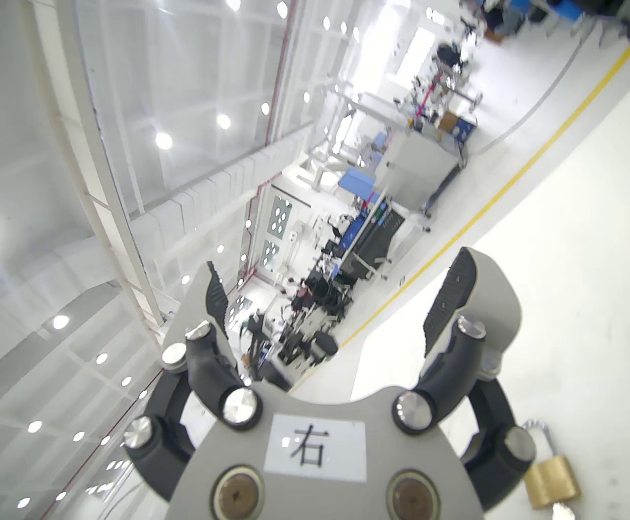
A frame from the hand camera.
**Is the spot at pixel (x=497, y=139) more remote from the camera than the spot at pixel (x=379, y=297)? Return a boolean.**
false

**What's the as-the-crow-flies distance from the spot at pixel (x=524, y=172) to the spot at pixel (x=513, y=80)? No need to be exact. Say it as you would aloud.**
one hundred ninety-five centimetres

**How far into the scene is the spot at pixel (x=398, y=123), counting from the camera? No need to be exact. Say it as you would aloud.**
two hundred eighty-five centimetres

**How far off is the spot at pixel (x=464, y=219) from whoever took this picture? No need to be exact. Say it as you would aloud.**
two hundred eleven centimetres

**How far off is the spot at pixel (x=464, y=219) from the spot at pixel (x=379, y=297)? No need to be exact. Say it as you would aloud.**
one hundred seventy centimetres

